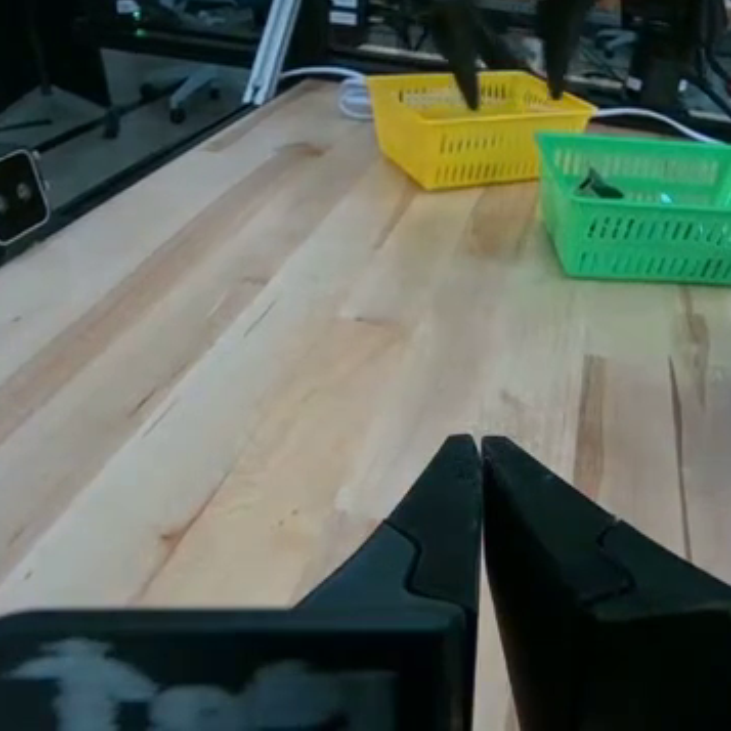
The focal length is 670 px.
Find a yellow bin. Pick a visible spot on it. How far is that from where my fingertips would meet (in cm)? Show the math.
Where the fingertips would meet: pixel (495, 475), depth ≈ 10.9 cm
Yellow bin: pixel (457, 146), depth ≈ 48.1 cm
Forward = object depth - fingertip depth = 48.1 - 10.9 = 37.2 cm
Right of the fingertips ≈ 0.9 cm
Down from the fingertips ≈ -17.3 cm
Total distance = √(forward² + right² + down²) = √(37.2² + 0.9² + (-17.3)²) = 41.0 cm
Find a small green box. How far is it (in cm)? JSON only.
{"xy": [707, 220], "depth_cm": 37.9}
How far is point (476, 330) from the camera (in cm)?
35.5
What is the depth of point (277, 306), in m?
0.36
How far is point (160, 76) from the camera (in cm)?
348.7
